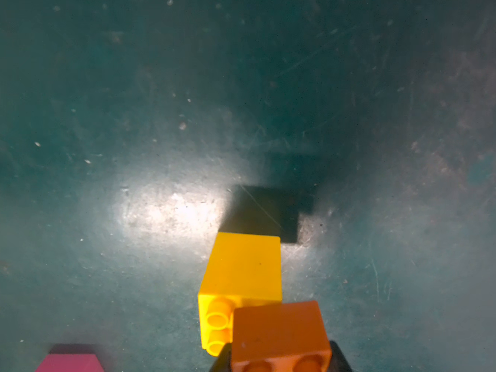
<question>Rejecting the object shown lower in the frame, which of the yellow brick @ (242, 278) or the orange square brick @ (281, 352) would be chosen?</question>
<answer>the yellow brick</answer>
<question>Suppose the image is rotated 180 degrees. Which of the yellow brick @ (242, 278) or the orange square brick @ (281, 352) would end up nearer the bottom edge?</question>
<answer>the yellow brick</answer>
